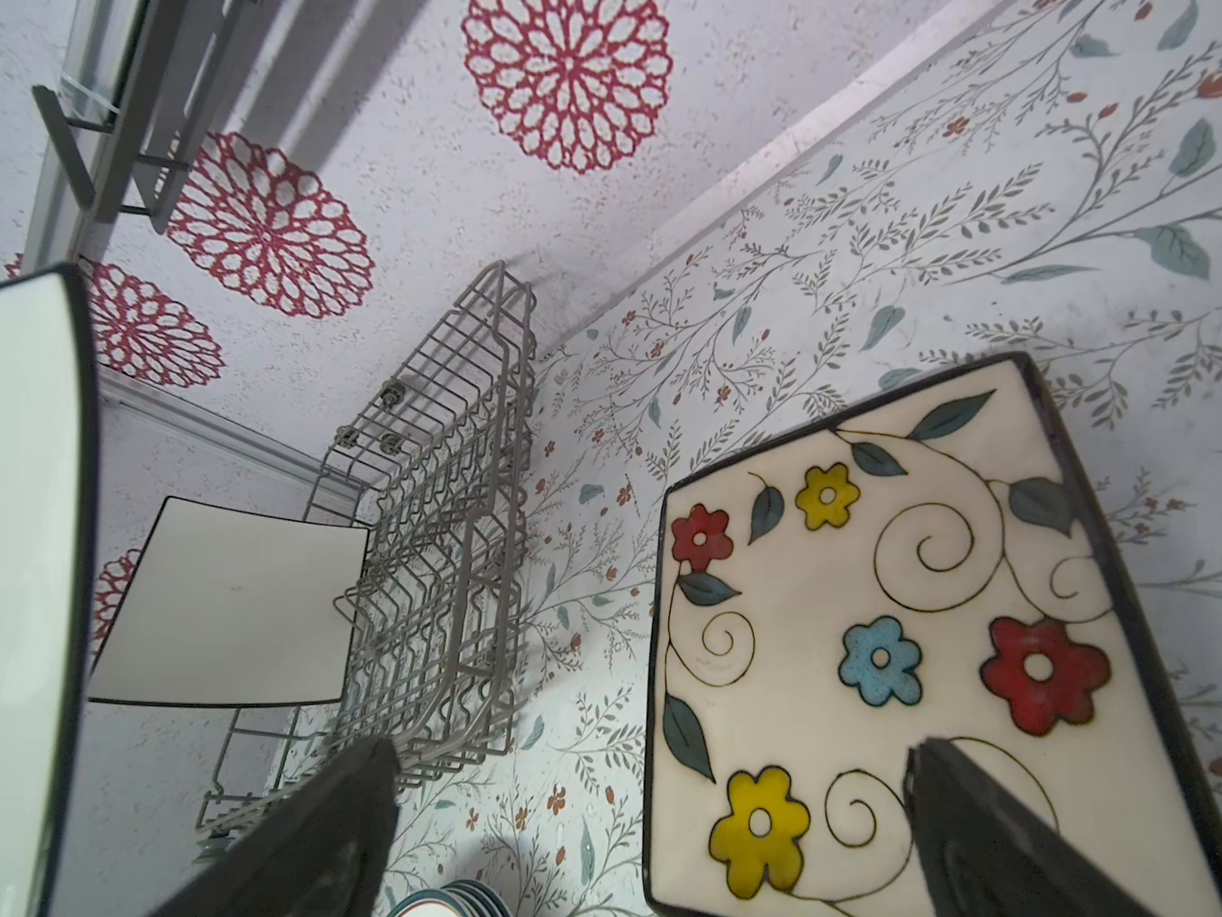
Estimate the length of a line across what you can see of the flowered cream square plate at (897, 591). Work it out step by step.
True size ~ 21.5 cm
Edge pixels: (652, 653), (1156, 654)
Apparent size = sqrt((1156 - 652)**2 + (654 - 653)**2) = 504 px
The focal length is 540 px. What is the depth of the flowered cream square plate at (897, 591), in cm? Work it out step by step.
Distance from the camera = focal length * true size / apparent size = 540 * 21.5 / 504 = 23.0 cm
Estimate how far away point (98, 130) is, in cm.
44.3
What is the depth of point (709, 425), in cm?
39.5
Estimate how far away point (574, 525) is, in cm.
45.6
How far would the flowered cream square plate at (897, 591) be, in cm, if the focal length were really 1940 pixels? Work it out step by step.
Distance from the camera = focal length * true size / apparent size = 1940 * 21.5 / 504 = 82.8 cm
